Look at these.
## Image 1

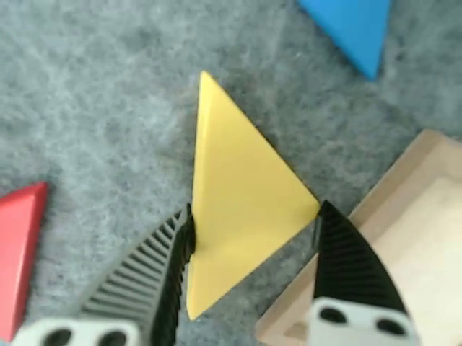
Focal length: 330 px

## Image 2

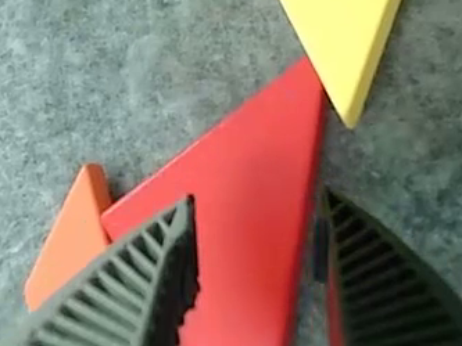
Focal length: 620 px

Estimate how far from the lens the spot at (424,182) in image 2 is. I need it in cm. About 13.9cm
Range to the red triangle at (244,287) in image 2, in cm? About 14.3cm
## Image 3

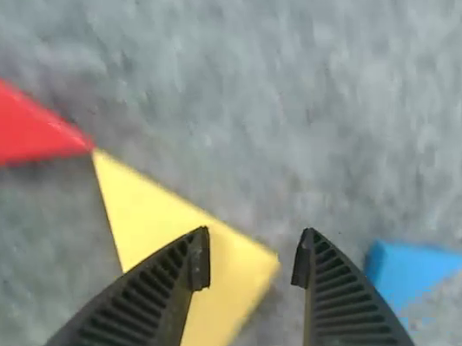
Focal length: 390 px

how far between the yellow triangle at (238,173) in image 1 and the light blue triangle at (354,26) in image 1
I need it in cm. About 5.4cm
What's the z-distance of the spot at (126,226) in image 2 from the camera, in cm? About 15.4cm
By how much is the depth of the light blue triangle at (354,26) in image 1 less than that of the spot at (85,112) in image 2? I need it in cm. 8.3cm
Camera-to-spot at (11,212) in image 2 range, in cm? About 17.3cm
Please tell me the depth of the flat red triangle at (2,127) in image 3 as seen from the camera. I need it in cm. About 11.4cm
